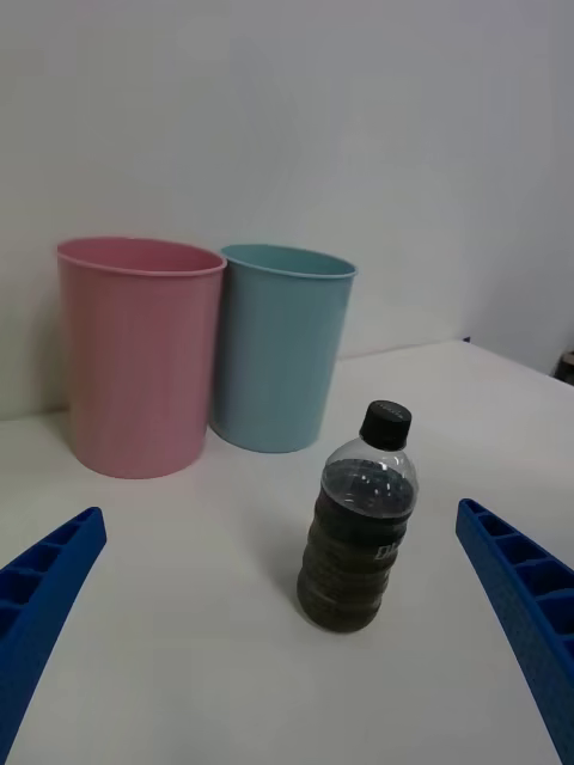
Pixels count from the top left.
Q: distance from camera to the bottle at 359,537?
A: ~319 mm
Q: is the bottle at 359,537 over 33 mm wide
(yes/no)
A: Yes
